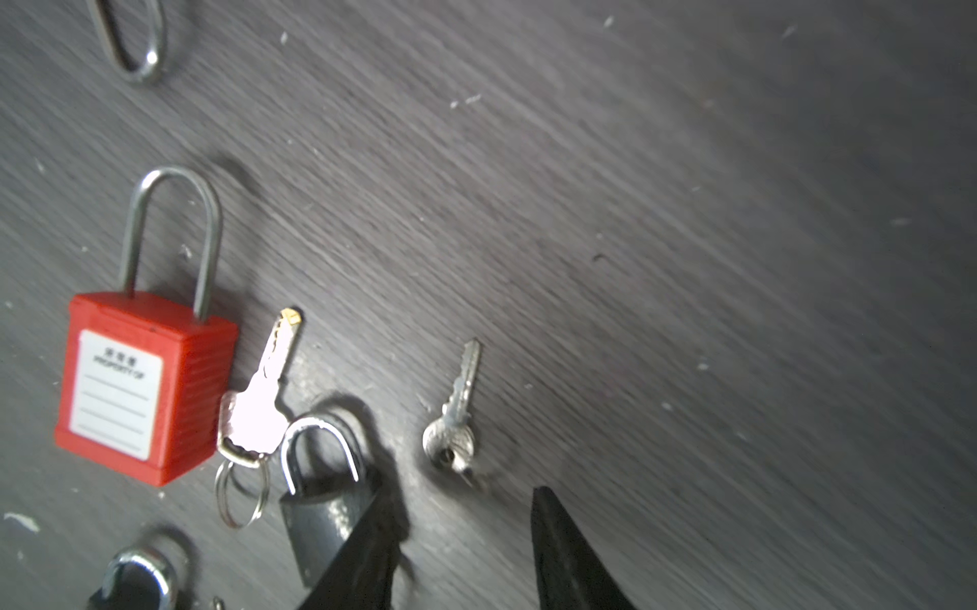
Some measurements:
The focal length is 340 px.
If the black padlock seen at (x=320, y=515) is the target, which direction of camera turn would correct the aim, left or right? Left
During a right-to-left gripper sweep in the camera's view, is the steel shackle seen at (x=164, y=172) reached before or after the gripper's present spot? After
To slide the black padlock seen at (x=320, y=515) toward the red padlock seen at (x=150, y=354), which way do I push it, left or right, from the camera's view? Left
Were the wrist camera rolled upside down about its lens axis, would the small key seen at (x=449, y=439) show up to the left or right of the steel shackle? Left
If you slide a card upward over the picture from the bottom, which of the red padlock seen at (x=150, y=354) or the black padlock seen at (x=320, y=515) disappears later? The red padlock
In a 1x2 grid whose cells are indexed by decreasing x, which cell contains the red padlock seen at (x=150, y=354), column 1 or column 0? Column 1
